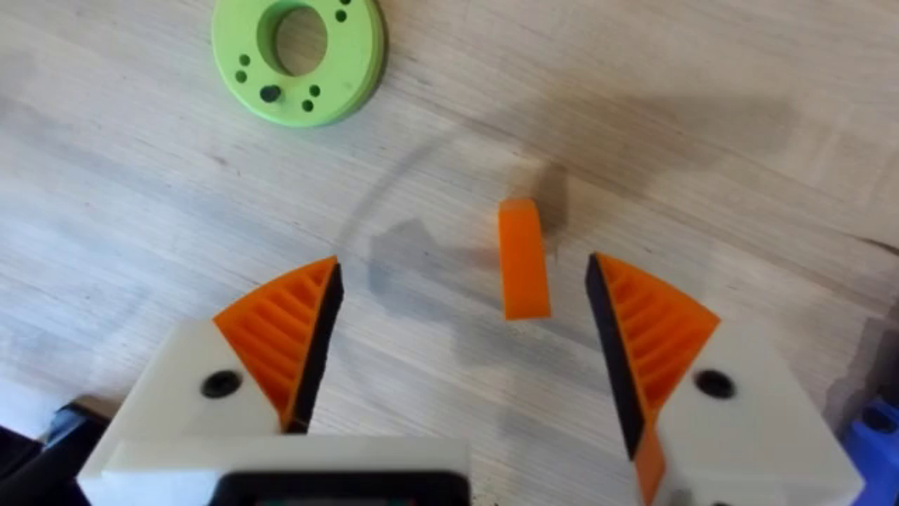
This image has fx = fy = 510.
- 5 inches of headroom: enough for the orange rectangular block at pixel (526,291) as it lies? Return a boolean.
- true
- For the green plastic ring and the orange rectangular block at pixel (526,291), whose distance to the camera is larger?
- the green plastic ring
